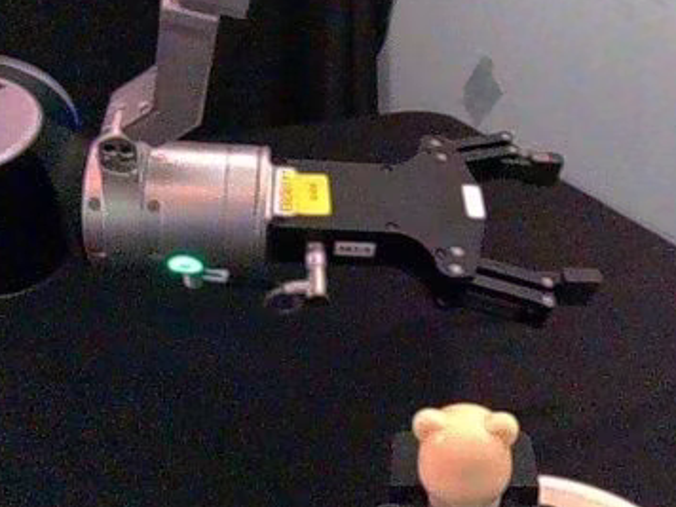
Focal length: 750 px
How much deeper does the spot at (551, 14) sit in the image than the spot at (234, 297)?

6 inches

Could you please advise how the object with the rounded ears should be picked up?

Gently, with a light grip.

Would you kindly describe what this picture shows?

A robot arm with a black two-fingered gripper is seen over a dark surface, with a pale bear-shaped object and part of a light curved rim near the bottom.

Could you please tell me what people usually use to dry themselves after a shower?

A towel.

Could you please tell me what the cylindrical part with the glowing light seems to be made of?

It seems to be made of silvery metal.

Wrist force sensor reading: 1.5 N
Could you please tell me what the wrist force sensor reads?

1.5 N

